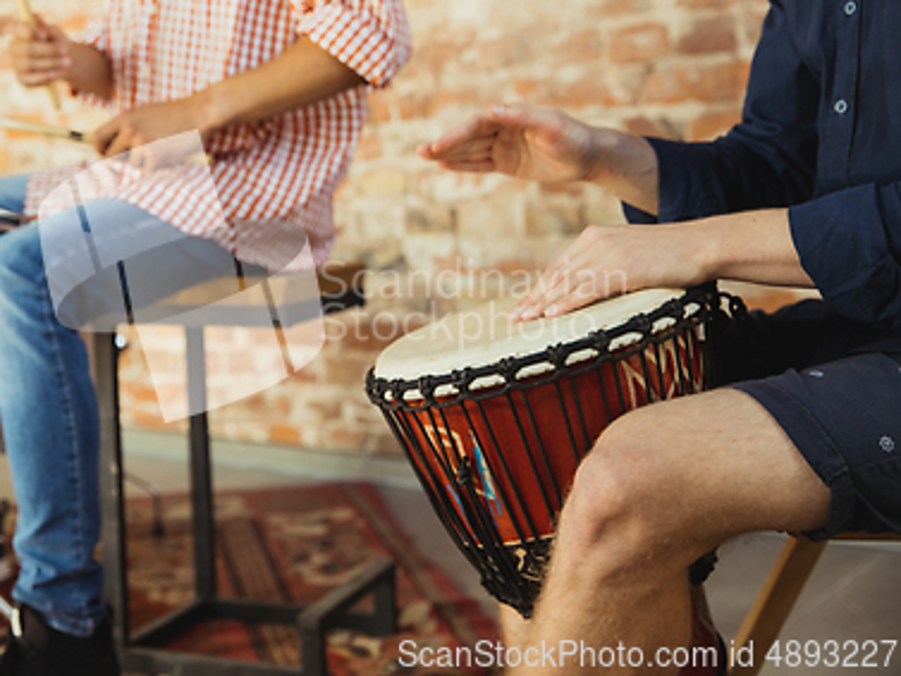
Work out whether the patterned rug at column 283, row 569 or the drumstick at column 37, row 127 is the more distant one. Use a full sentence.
For the patterned rug at column 283, row 569 versus the drumstick at column 37, row 127, the deeper object is the patterned rug.

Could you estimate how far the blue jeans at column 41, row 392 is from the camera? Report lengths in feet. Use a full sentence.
From where the picture was taken, the blue jeans at column 41, row 392 are about 6.7 ft away.

